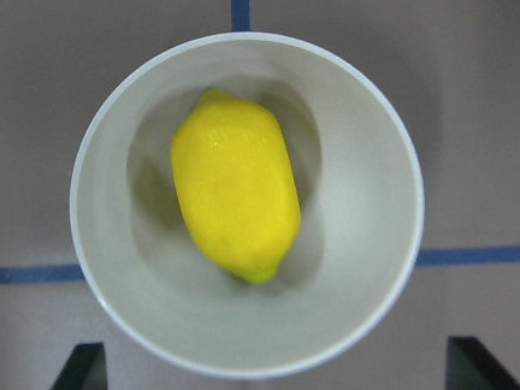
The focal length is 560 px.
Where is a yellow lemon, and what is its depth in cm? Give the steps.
Location: (232, 173)
Endpoints: (214, 90), (255, 282)
Apparent size = sqrt((255 - 214)^2 + (282 - 90)^2) = 196 px
Real size ≈ 10.3 cm
Distance from the camera = focal length * real size / apparent size = 560 * 10.3 / 196 = 29.4 cm
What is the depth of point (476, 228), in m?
0.324
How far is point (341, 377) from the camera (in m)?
0.337
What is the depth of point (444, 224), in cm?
32.5
